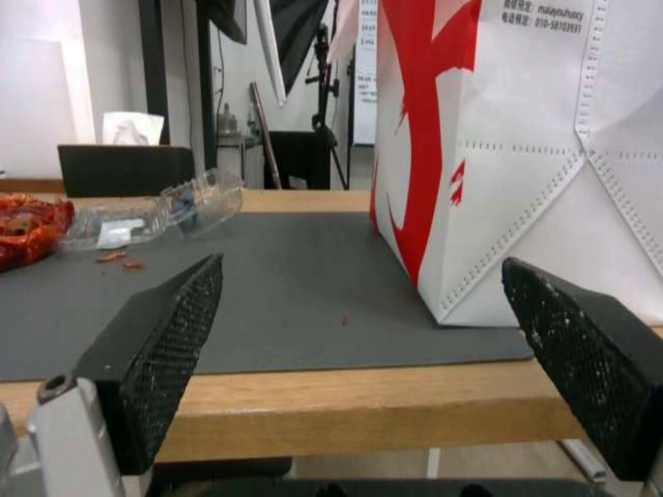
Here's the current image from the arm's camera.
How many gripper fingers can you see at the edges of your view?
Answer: Two
Tell me the distance from the camera to the point at (x=425, y=423).
Answer: Its depth is about 0.176 m.
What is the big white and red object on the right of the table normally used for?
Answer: Carrying food or other goods
Which lies at the greater depth: the point at (x=56, y=176) or the point at (x=275, y=167)?
Answer: The more distant is the point at (x=275, y=167).
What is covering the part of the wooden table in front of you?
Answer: A dark grey mat
Need depth of the point at (x=57, y=108) from the camera.
Answer: The camera is 0.714 m from the point at (x=57, y=108).
Give the depth of the takeout bag located at (x=525, y=158) relative to the camera.
Answer: The depth is 0.219 m.
